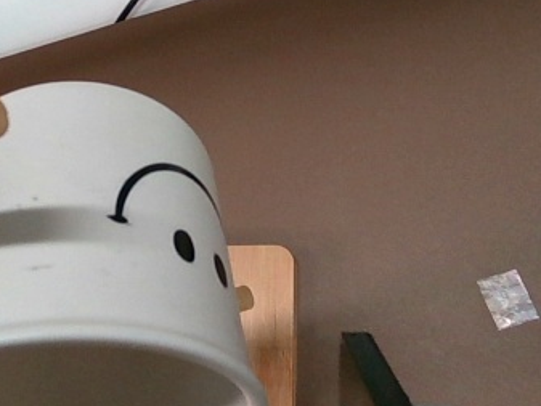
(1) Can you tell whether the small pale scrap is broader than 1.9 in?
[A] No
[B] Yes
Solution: [A] No
